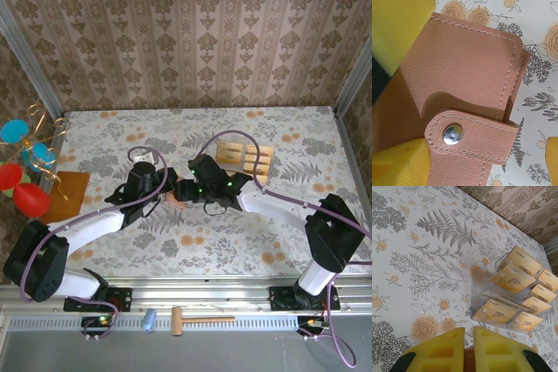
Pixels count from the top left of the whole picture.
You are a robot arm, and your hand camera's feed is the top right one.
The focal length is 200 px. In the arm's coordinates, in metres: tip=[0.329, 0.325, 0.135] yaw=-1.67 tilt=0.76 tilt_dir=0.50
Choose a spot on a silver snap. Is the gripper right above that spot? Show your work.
Silver snap: pixel (452, 133)
Where the gripper would land: (488, 148)
Gap right in the image ≈ -0.008 m
Gap up in the image ≈ 0.008 m
Image right, in the arm's axes = (cos(yaw), sin(yaw)) = (cos(-1.67), sin(-1.67)) = (-0.099, -0.995)
Image up, in the arm's axes = (-sin(yaw), cos(yaw)) = (0.995, -0.099)
Move = gap right × image right + gap up × image up = -0.008 × (-0.099, -0.995) + 0.008 × (0.995, -0.099) = (0.009, 0.007) m
Goal = tip + move = (0.329, 0.325) + (0.009, 0.007) = (0.338, 0.332) m
Distance to move = √(0.009² + 0.007²) = 0.011 m
Lined up (within 0.02 m)? 0.011 < 0.02, so yes
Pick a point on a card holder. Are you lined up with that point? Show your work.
Card holder: pixel (458, 69)
Where the gripper would land: (488, 148)
Gap right in the image ≈ -0.003 m
Gap up in the image ≈ 0.034 m
Image right, in the arm's axes = (cos(yaw), sin(yaw)) = (cos(-1.67), sin(-1.67)) = (-0.099, -0.995)
Image up, in the arm's axes = (-sin(yaw), cos(yaw)) = (0.995, -0.099)
Move = gap right × image right + gap up × image up = -0.003 × (-0.099, -0.995) + 0.034 × (0.995, -0.099) = (0.034, 0.000) m
Goal = tip + move = (0.329, 0.325) + (0.034, 0.000) = (0.363, 0.325) m
Distance to move = √(0.034² + 0.000²) = 0.034 m
Lined up (within 0.02 m)? 0.034 ≥ 0.02, so no
